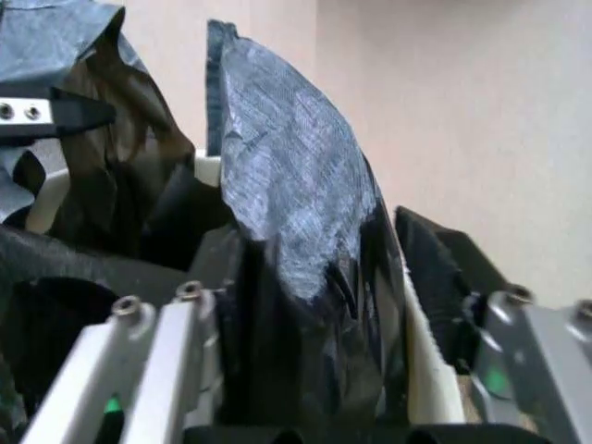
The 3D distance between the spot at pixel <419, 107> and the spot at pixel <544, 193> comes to 165 mm.
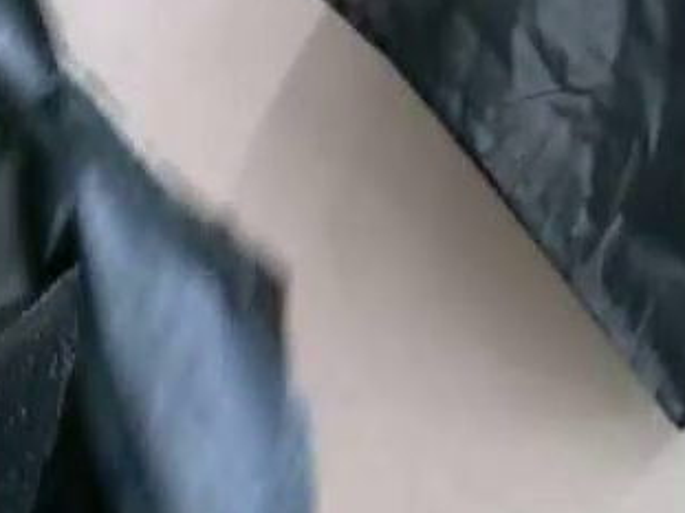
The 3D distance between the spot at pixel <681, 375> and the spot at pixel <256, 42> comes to 274 mm.
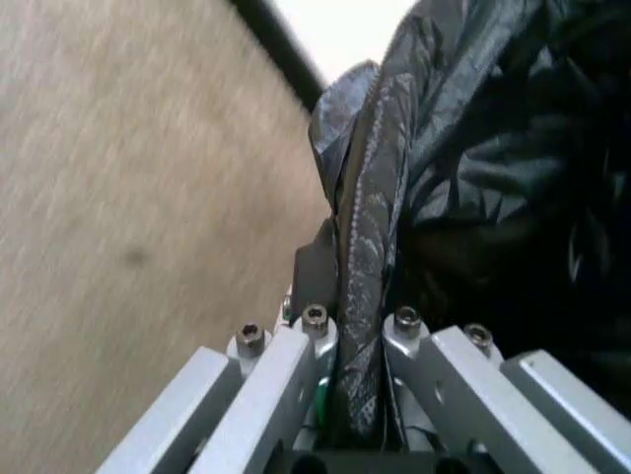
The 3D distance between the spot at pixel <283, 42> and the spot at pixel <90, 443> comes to 431 mm.
